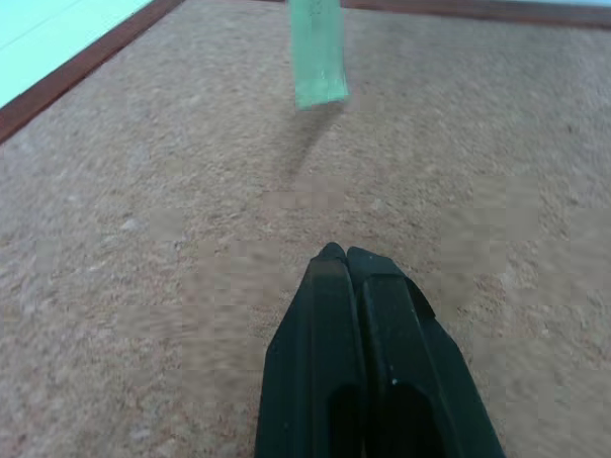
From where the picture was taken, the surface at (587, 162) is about 12.3 cm away.
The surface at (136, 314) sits 10.4 cm from the camera.
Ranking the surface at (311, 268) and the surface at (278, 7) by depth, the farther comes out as the surface at (278, 7).
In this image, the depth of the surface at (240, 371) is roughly 9.2 cm.
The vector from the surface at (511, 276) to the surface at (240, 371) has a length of 7.1 cm.
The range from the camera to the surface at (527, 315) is 9.4 cm.
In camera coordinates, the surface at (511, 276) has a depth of 10.1 cm.
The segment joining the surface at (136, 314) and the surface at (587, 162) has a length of 14.1 cm.
